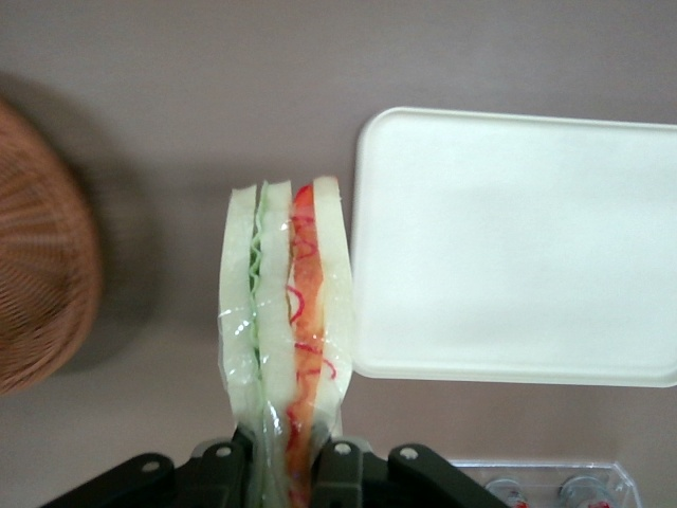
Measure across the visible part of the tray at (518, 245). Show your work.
Real size ≈ 27.3 cm
Edges: (511, 381), (520, 116)
Size in pixels = √((520 - 511)² + (381 - 116)²) = 265 px
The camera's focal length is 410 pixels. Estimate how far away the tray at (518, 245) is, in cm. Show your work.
Distance from the camera = focal length · real size / size in pixels = 410 · 27.3 / 265 = 42.2 cm
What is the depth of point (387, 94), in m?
0.355
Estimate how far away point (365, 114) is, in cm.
36.0
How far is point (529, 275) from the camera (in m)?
0.407
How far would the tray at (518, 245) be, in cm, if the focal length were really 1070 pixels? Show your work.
Distance from the camera = focal length · real size / size in pixels = 1070 · 27.3 / 265 = 110.2 cm
